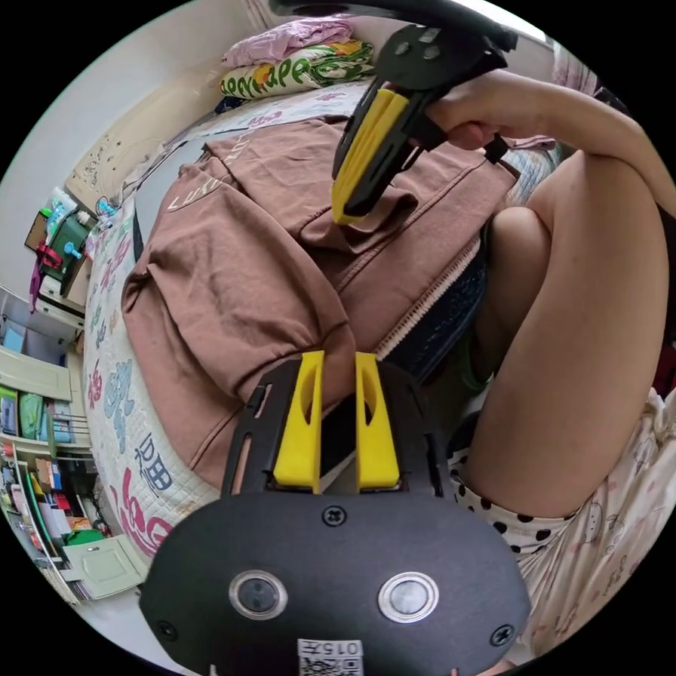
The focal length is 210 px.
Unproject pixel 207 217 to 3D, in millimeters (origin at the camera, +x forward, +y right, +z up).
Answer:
(326, -251, 234)

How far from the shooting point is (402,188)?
246 mm

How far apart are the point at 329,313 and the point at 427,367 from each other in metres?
0.12

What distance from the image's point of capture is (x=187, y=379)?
236 millimetres

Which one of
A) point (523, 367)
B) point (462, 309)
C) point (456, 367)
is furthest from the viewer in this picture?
point (456, 367)

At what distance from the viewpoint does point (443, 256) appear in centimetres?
22.1

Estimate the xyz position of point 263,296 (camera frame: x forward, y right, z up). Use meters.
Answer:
(0.235, -0.086, 0.048)

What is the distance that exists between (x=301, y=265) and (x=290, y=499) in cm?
20.3

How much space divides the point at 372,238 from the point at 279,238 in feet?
0.35

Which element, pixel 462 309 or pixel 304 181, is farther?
pixel 304 181

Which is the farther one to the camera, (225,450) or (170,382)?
(170,382)

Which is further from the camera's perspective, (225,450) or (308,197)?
(308,197)

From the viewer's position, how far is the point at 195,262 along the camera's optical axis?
29.2 cm

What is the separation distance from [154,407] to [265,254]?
0.928 ft

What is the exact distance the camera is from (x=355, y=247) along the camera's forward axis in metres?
0.22

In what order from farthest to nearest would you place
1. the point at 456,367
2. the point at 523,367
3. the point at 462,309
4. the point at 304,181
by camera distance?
the point at 456,367, the point at 304,181, the point at 462,309, the point at 523,367

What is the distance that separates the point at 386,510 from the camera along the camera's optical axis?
0.145ft

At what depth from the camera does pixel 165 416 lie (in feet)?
0.73

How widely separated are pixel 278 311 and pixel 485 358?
0.54 meters

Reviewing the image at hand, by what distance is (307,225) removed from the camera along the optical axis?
0.24 meters

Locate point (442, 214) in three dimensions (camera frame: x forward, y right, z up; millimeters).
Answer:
(228, 134, 161)

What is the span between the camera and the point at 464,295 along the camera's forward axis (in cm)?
23.4

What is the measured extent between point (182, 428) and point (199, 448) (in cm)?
4.7
